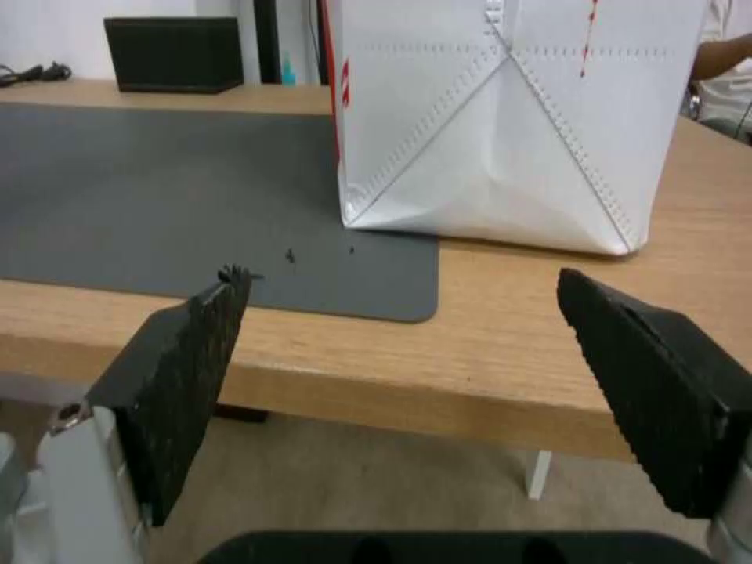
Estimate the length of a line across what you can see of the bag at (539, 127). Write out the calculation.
Physical span ≈ 21.4 cm
Edge pixels: (337, 127), (674, 127)
Span in pixels = 674 − 337 = 337 px
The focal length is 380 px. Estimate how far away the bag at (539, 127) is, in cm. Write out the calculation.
Distance = focal length × physical span ÷ span in pixels = 380 × 21.4 ÷ 337 = 24.1 cm
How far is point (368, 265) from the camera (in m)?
0.259
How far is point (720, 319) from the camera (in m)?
0.223
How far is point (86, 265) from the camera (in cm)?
25.9
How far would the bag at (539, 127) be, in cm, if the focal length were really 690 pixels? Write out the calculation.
Distance = focal length × physical span ÷ span in pixels = 690 × 21.4 ÷ 337 = 43.8 cm
